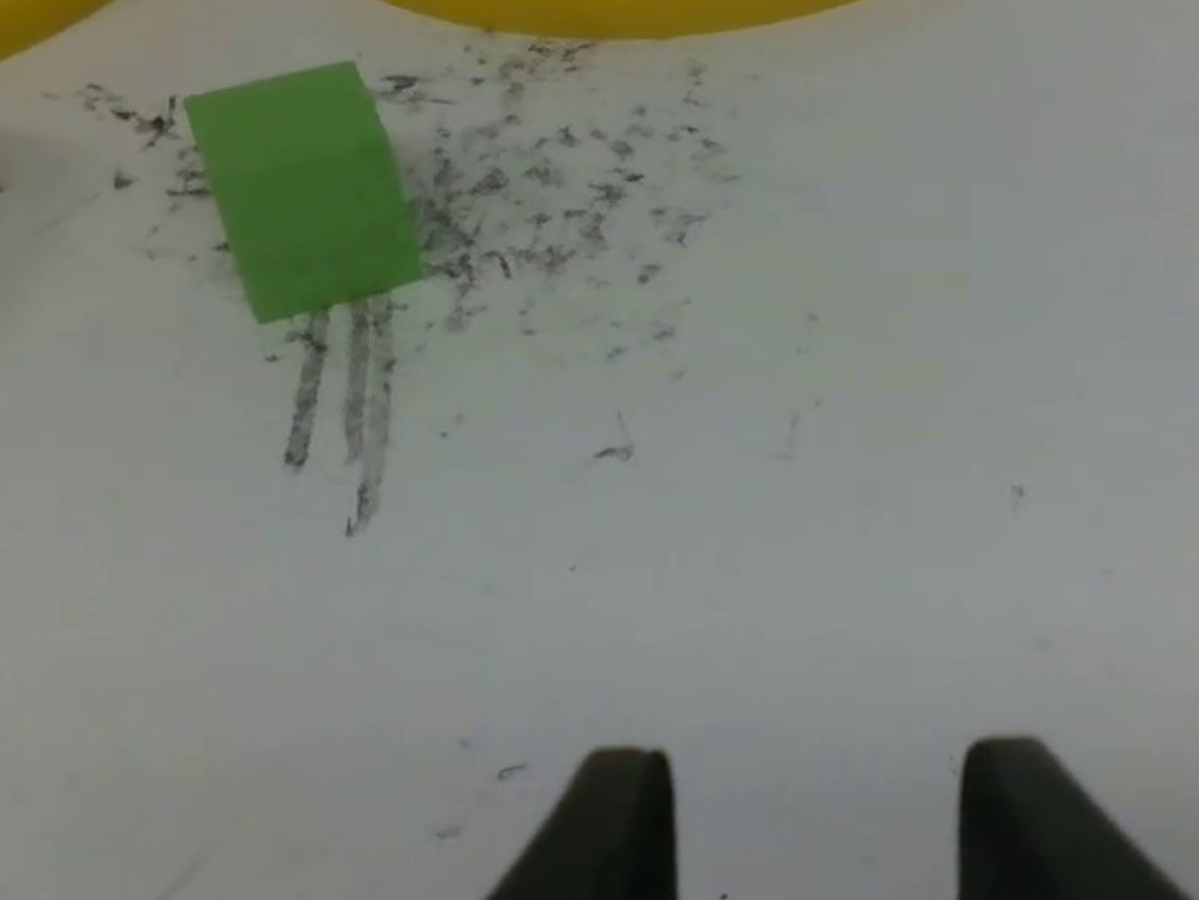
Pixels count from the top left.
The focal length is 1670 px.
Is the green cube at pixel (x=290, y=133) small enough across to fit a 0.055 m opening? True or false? true
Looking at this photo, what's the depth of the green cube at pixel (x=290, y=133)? The depth is 0.327 m.
